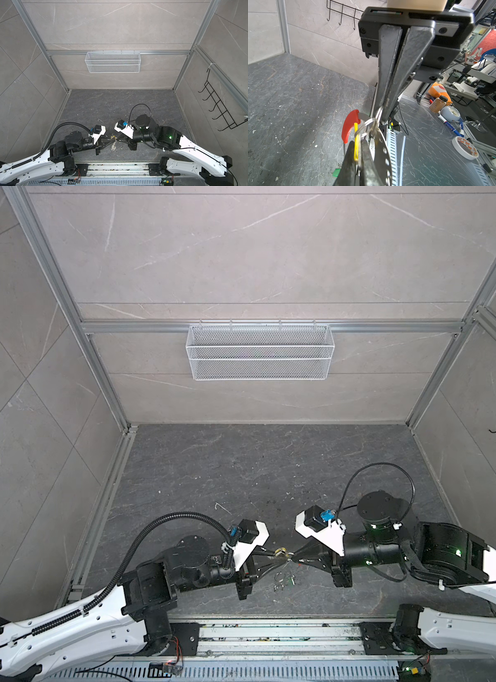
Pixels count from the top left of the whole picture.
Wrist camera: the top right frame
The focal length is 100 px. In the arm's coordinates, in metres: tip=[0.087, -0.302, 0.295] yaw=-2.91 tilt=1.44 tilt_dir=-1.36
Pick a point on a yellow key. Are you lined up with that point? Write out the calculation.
Yellow key: at (355, 150)
Going straight down, the gripper lands at: (357, 148)
Offset right in the image ≈ -0.004 m
Offset up in the image ≈ -0.009 m
Image right, in the arm's axes = (cos(yaw), sin(yaw)) = (cos(-2.91), sin(-2.91)) = (-0.973, -0.230)
Image up, in the arm's axes = (-sin(yaw), cos(yaw)) = (0.230, -0.973)
Move = offset right * image right + offset up * image up = -0.004 * (-0.973, -0.230) + (-0.009) * (0.230, -0.973) = (0.002, 0.010) m
Goal = tip + move = (0.087, -0.302) + (0.002, 0.010) = (0.089, -0.292) m
Distance to move = sqrt(0.002^2 + 0.010^2) = 0.010 m
Lined up (within 0.02 m)? 0.010 < 0.02, so yes
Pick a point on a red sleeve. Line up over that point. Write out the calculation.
Red sleeve: at (349, 127)
Going straight down, the gripper lands at: (357, 148)
Offset right in the image ≈ -0.004 m
Offset up in the image ≈ 0.042 m
Image right, in the arm's axes = (cos(yaw), sin(yaw)) = (cos(-2.91), sin(-2.91)) = (-0.973, -0.230)
Image up, in the arm's axes = (-sin(yaw), cos(yaw)) = (0.230, -0.973)
Move = offset right * image right + offset up * image up = -0.004 * (-0.973, -0.230) + 0.042 * (0.230, -0.973) = (0.014, -0.040) m
Goal = tip + move = (0.087, -0.302) + (0.014, -0.040) = (0.101, -0.342) m
Distance to move = sqrt(0.014^2 + (-0.040)^2) = 0.042 m
Lined up to begin with (within 0.02 m)? 0.042 >= 0.02, so no
